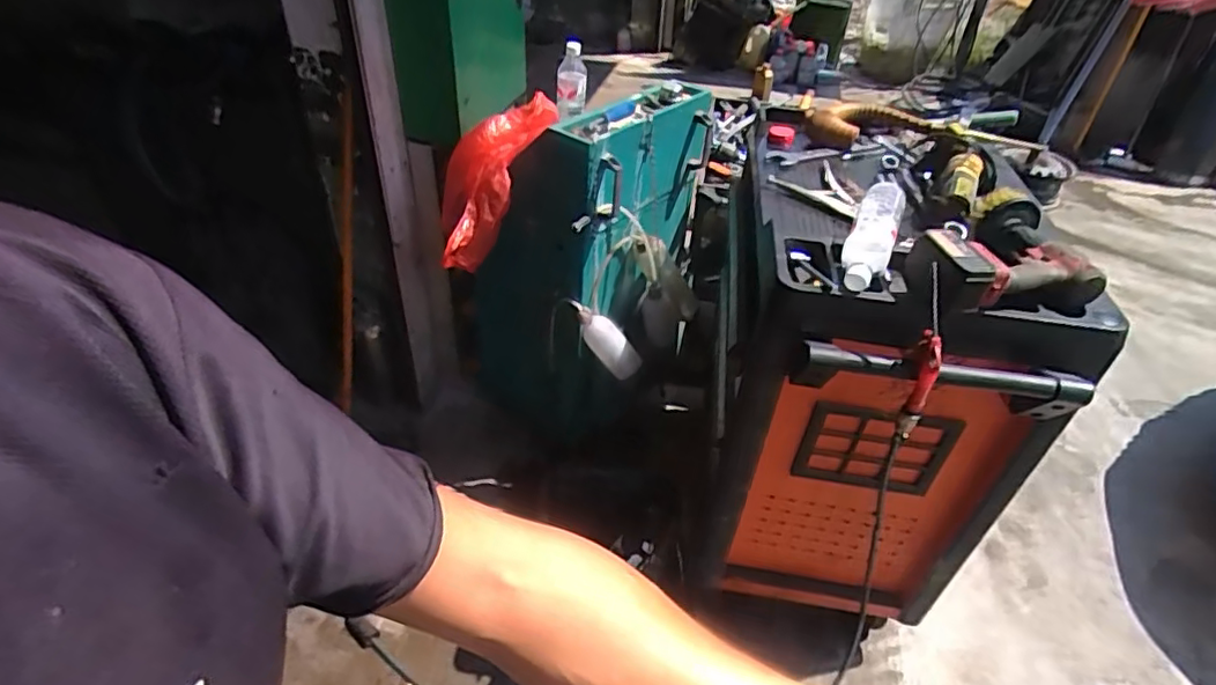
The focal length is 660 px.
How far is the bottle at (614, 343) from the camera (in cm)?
150.7
